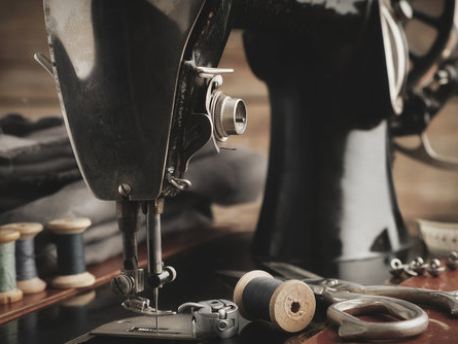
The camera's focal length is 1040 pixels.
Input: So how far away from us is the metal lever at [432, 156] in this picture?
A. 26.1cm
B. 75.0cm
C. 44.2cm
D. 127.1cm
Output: B
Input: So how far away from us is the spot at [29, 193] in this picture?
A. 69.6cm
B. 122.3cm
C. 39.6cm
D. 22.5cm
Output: A
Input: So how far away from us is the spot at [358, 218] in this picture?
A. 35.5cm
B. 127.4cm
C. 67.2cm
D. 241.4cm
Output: C
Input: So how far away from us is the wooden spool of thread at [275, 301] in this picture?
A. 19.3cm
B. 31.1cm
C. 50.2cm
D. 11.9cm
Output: C
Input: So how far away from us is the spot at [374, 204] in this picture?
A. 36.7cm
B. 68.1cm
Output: B
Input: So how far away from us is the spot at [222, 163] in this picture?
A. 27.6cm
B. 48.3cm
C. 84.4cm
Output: C
